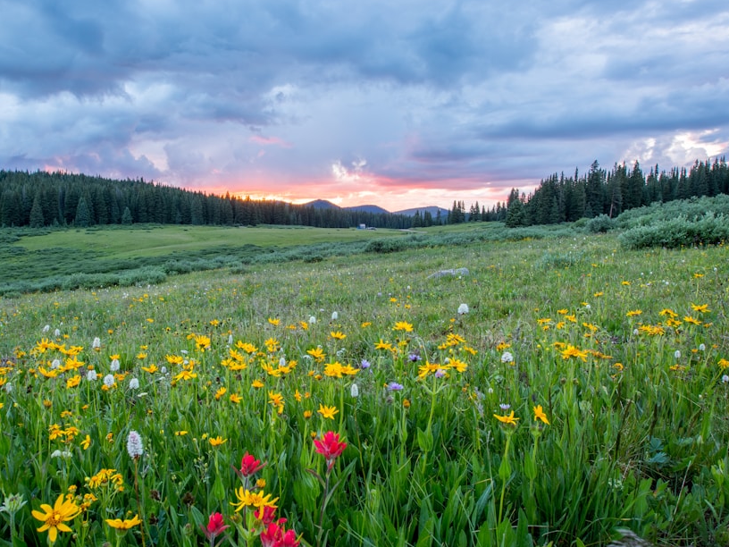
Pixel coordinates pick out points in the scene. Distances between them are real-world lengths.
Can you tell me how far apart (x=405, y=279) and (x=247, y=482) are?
1101 cm

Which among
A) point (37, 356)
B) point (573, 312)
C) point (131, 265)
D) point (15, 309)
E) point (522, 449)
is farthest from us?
point (131, 265)

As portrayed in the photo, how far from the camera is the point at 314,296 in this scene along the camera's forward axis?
401 inches

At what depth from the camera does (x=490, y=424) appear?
2.47 metres

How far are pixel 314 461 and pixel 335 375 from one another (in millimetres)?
563

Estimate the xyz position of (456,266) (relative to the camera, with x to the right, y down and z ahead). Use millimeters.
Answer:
(2821, -206, 14519)

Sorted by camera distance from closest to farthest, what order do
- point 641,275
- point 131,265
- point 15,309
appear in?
point 641,275, point 15,309, point 131,265

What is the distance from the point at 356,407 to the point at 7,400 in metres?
2.53

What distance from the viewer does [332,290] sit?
10.9 meters

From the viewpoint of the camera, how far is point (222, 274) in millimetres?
24094

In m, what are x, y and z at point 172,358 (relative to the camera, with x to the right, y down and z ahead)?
(-1.25, 0.56, 2.79)

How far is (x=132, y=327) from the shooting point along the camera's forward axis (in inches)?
302

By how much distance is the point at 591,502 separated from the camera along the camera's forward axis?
1.88 metres

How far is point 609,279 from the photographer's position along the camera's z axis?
8702 mm

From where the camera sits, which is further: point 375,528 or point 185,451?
point 185,451

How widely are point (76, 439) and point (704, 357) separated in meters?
4.22

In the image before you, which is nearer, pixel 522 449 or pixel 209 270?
pixel 522 449

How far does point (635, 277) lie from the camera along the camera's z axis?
8533mm

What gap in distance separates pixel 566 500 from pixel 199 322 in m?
5.76

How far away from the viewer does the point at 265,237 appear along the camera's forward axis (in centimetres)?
6998

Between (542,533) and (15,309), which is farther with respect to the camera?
(15,309)

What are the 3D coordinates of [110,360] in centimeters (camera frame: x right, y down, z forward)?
(-251, 86, 417)

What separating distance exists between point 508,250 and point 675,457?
18894mm
